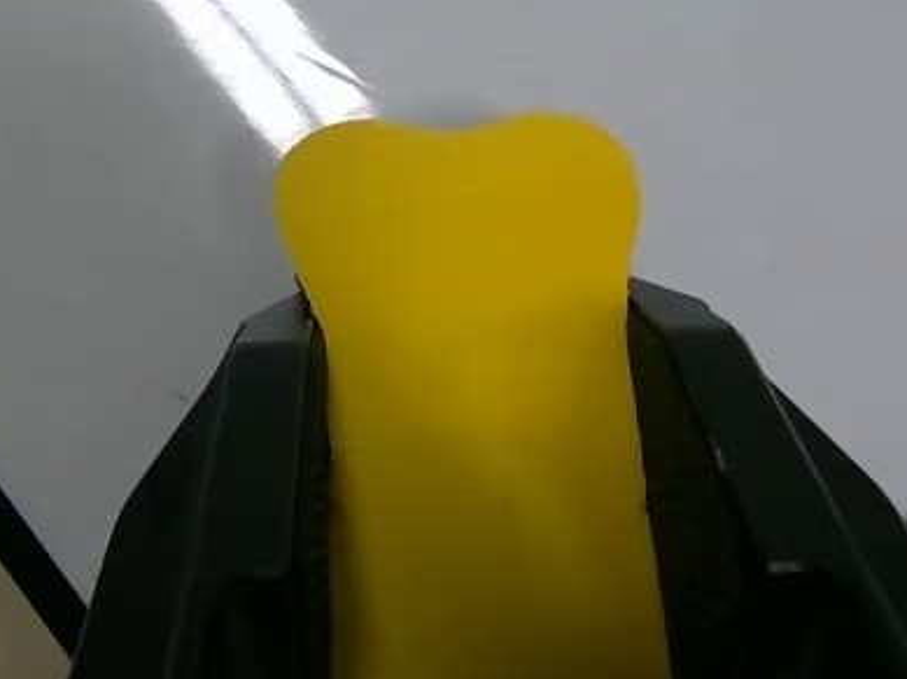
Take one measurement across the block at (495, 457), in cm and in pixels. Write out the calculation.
Real size ≈ 2.7 cm
Edges: (337, 470), (640, 447)
Size in pixels = √((640 - 337)² + (470 - 447)²) = 304 px
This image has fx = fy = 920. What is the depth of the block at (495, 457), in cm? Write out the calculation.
Distance = focal length · real size / size in pixels = 920 · 2.7 / 304 = 8.2 cm
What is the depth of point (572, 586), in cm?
7.6
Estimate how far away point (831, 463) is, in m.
0.069
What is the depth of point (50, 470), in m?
0.101
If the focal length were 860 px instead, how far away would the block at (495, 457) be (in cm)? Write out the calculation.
Distance = focal length · real size / size in pixels = 860 · 2.7 / 304 = 7.6 cm
